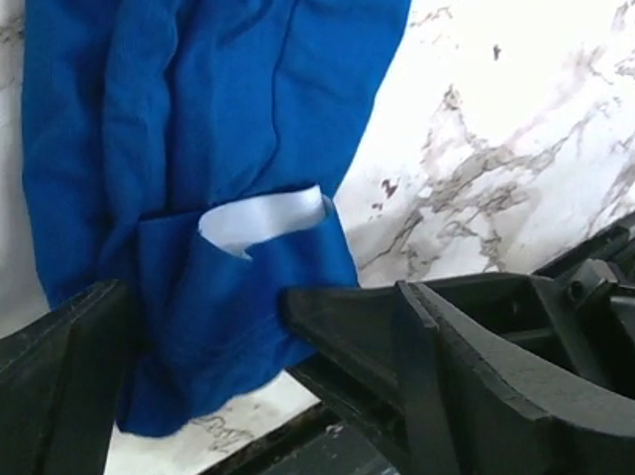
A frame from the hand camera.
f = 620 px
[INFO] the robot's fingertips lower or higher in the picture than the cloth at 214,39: Lower.
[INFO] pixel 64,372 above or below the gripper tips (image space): Below.
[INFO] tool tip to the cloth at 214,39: 6.3 centimeters.
